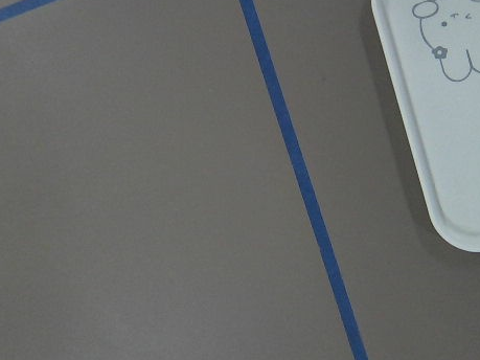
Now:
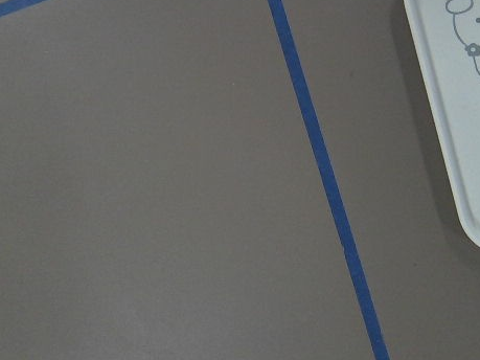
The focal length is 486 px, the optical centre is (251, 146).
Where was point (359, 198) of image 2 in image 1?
[333, 198]
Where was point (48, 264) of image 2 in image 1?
[32, 269]
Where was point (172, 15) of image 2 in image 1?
[149, 23]
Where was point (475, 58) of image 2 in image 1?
[441, 60]
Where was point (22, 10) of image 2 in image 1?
[4, 22]
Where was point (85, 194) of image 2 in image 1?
[67, 199]
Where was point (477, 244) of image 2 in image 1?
[448, 241]
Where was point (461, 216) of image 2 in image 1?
[432, 214]
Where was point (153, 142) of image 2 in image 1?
[132, 148]
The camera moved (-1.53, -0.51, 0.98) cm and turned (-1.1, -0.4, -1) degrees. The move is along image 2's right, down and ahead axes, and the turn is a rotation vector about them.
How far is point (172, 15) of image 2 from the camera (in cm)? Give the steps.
Match in image 1: (149, 23)
Lens distortion: small
With the camera's turn undone = (149, 23) rotated by (1.1, 0.4, 1) degrees = (154, 11)
Disparity in x = 154 − 172 = -18 px
Pixels from centre = 154 − 251 = -97 px
Depth = (focal length × move right − pixels from centre × move ahead) / disparity = (486 × (-1.53) − (-97) × 0.98) / (-18) = (-743.58 − (-95.06)) / (-18) = -648.52 / (-18) = 36.0 cm
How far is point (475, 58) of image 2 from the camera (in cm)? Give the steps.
Match in image 1: (441, 60)
Lens distortion: small
With the camera's turn undone = (441, 60) rotated by (1.1, 0.4, 1) degrees = (447, 53)
Disparity in x = 447 − 475 = -28 px
Pixels from centre = 447 − 251 = 196 px
Depth = (focal length × move right − pixels from centre × move ahead) / disparity = (486 × (-1.53) − 196 × 0.98) / (-28) = (-743.58 − 192.08) / (-28) = -935.66 / (-28) = 33.4 cm
